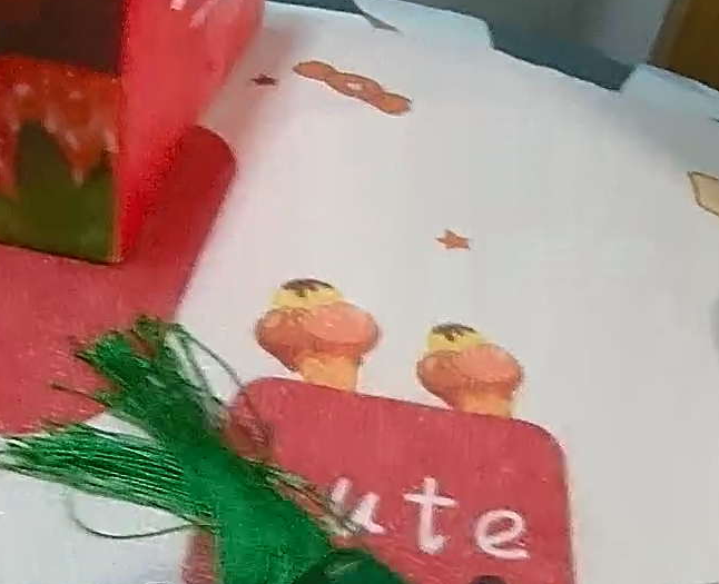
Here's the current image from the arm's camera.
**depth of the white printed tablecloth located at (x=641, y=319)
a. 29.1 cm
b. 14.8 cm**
a.

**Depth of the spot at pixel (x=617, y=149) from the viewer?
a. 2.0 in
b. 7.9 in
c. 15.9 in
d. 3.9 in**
c.

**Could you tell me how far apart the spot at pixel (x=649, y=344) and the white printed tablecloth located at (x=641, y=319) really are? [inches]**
0.5 in

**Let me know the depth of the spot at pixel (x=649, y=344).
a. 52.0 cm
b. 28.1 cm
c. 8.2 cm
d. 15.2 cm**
b.

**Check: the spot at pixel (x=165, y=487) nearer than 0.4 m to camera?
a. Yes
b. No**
a.

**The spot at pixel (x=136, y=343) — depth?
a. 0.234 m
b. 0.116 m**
a.

